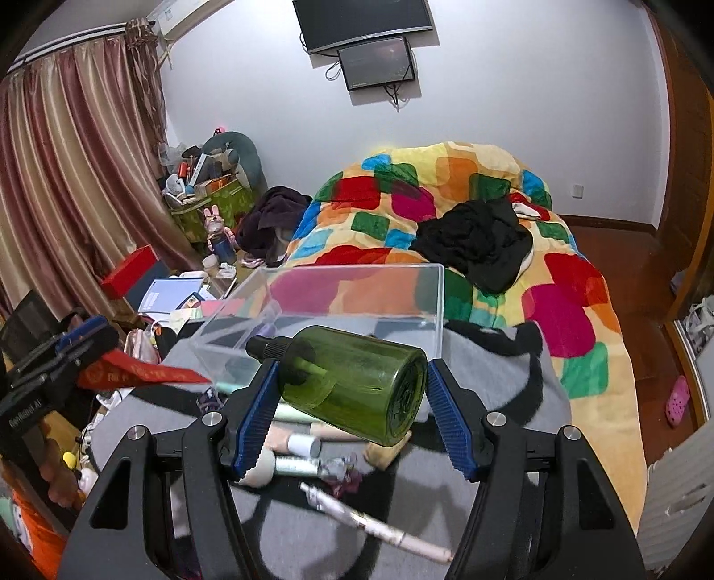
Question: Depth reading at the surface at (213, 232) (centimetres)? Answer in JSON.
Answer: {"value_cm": 113.5}

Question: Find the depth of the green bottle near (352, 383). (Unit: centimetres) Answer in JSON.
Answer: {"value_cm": 9.2}

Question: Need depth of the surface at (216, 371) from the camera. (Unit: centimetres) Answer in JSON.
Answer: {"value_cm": 28.0}

